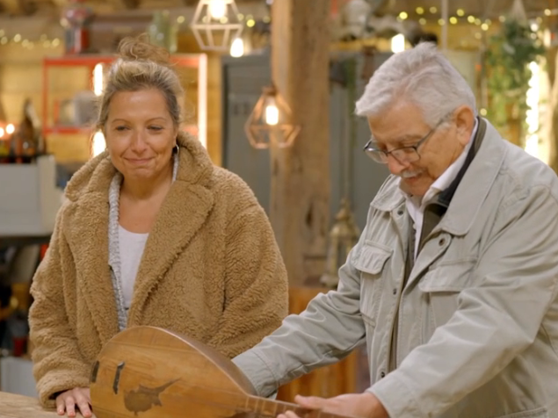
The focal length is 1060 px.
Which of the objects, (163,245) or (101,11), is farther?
(101,11)

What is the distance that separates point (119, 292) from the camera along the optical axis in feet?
7.93

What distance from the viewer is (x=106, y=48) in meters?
7.34

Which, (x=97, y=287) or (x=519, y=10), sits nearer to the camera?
(x=97, y=287)

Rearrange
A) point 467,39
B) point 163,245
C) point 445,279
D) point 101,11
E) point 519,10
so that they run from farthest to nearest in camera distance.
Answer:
point 101,11, point 467,39, point 519,10, point 163,245, point 445,279

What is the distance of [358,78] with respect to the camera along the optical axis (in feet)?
17.8

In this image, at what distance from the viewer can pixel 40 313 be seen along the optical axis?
247 centimetres

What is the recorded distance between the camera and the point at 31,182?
5274 mm

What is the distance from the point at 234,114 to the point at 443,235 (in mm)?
4739

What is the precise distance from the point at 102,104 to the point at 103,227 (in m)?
0.28

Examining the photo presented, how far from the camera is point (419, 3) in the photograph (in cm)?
602

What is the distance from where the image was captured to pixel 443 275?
6.12 ft

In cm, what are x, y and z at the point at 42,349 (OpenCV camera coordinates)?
(-54, 32, 243)

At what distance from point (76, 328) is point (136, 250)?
8.8 inches

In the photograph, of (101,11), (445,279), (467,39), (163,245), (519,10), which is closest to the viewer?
(445,279)

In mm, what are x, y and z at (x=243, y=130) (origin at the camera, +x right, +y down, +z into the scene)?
(-215, -481, 6475)

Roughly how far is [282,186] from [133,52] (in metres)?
2.75

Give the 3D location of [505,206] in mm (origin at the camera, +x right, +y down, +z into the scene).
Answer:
(395, -4, 1831)

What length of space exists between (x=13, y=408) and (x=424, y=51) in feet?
4.05

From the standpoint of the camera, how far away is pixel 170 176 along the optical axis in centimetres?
247

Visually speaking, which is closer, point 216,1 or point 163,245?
point 163,245

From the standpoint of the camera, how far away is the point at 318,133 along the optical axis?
16.7ft

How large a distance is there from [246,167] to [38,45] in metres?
2.56
